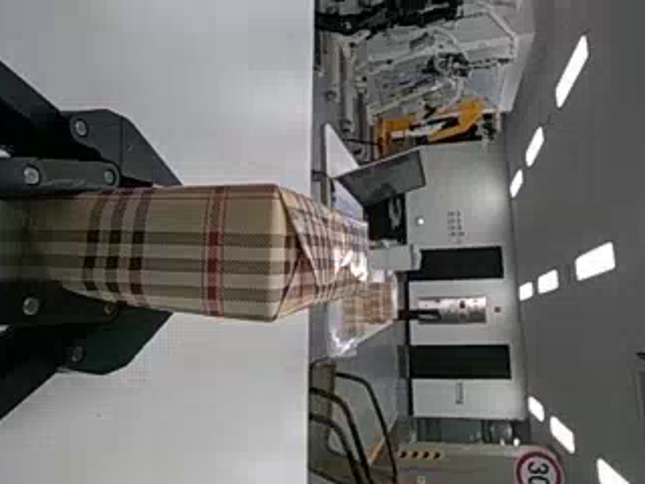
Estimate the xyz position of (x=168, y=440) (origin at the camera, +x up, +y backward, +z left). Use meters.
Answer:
(-0.113, -0.257, 0.087)

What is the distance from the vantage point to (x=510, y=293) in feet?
32.917

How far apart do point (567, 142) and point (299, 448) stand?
6435mm

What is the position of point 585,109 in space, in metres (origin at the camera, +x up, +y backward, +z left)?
(1.575, -4.927, -3.127)

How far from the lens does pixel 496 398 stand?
384.12 inches

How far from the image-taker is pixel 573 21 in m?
5.197

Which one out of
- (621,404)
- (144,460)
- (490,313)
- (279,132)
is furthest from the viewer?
(490,313)

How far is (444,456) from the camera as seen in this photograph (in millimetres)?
7240

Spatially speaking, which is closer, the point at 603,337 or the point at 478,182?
the point at 603,337

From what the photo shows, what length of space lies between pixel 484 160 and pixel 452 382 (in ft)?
18.172

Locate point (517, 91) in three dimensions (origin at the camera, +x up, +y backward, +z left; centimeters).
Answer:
(309.2, -864.1, -399.5)

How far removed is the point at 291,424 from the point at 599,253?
5249 millimetres

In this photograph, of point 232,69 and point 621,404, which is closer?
point 232,69

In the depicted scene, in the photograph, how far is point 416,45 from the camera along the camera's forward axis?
491.4 cm

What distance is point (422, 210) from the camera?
11.047 metres

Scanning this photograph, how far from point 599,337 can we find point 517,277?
17.605 feet

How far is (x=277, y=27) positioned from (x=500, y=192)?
434.14 inches

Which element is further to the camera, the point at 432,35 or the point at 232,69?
the point at 432,35

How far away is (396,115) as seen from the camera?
21.708ft

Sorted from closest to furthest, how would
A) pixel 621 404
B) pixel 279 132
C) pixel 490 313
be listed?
pixel 279 132 → pixel 621 404 → pixel 490 313

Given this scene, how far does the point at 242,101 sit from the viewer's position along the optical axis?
37.3 cm

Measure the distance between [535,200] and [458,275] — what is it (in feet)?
10.395

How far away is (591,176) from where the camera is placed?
488.0 cm
